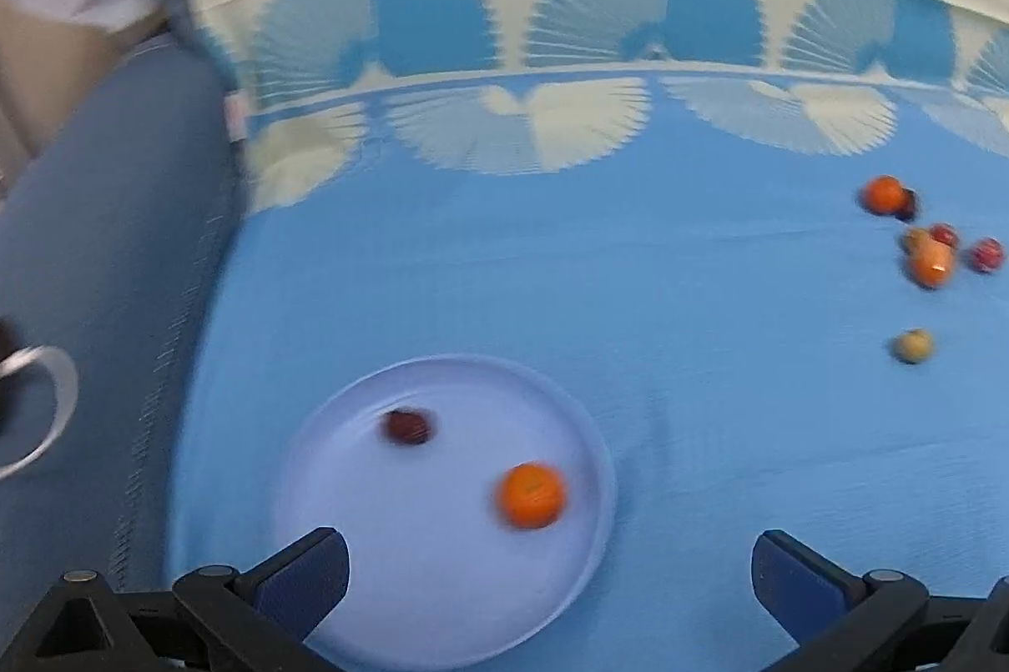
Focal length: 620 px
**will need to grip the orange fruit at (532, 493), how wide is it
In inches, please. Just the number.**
1.5

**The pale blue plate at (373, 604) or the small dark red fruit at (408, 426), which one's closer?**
pale blue plate

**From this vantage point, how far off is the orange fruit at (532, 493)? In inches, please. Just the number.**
13.3

